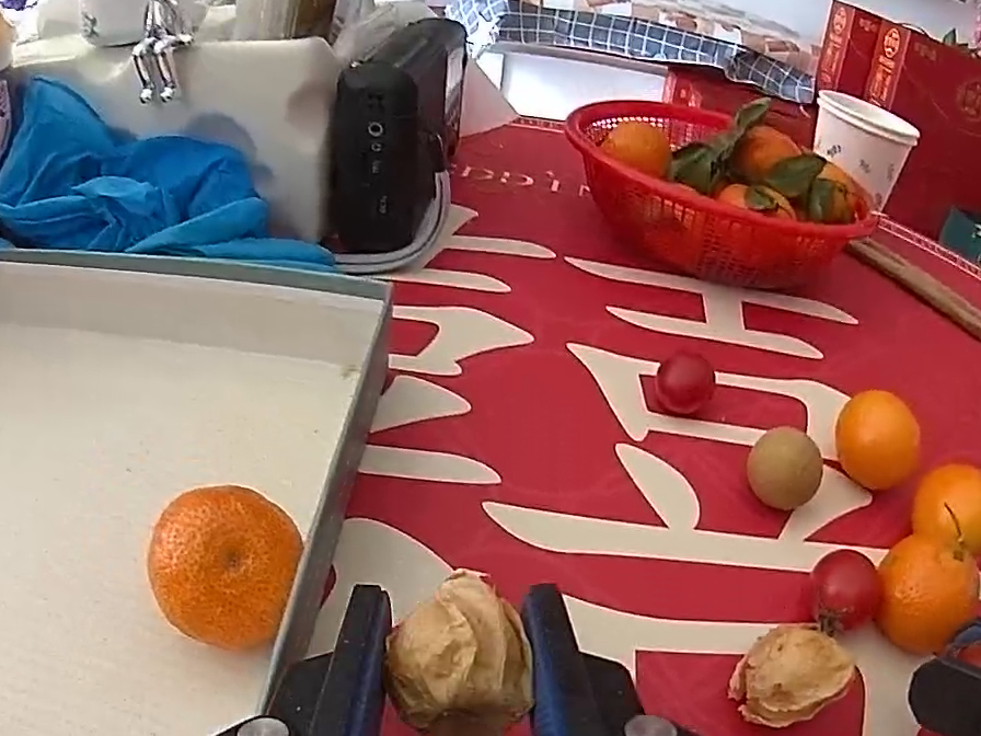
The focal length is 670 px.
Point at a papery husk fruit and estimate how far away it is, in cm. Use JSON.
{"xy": [459, 660], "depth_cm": 9.9}
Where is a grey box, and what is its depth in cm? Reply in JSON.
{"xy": [360, 392], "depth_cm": 17.9}
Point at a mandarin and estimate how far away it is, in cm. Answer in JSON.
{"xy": [226, 564], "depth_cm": 13.5}
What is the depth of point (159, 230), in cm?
24.0
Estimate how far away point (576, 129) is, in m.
0.299
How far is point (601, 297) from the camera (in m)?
0.279
